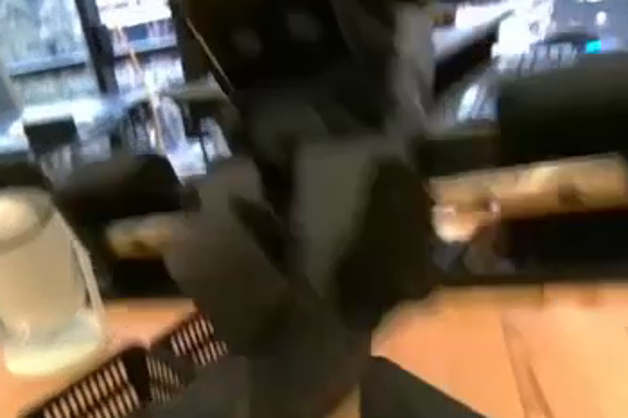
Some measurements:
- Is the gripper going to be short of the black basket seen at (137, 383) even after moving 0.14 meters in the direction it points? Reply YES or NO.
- YES
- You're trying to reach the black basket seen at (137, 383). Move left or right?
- Relative to my fingers, the black basket seen at (137, 383) is on my left.
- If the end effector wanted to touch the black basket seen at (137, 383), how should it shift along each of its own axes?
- In the end effector's own frame, reaching the black basket seen at (137, 383) takes a move of 0.102 meters left, 0.186 meters down and 0.324 meters forward.
